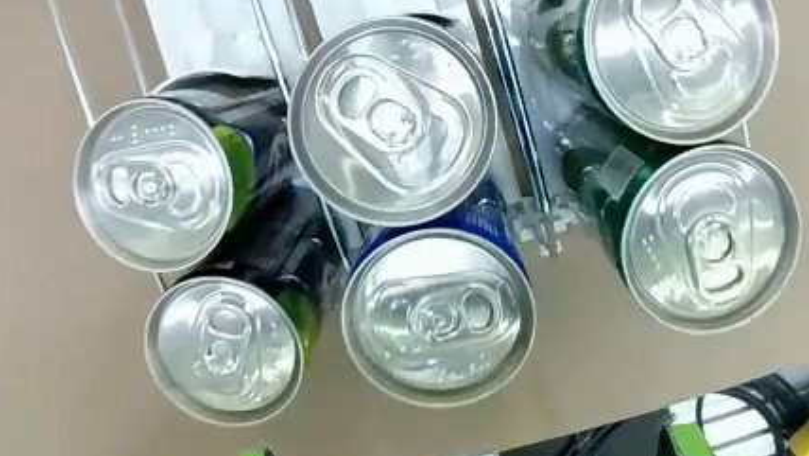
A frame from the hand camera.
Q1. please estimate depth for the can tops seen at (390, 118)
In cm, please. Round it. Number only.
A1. 16

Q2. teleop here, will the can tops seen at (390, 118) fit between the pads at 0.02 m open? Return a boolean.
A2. False

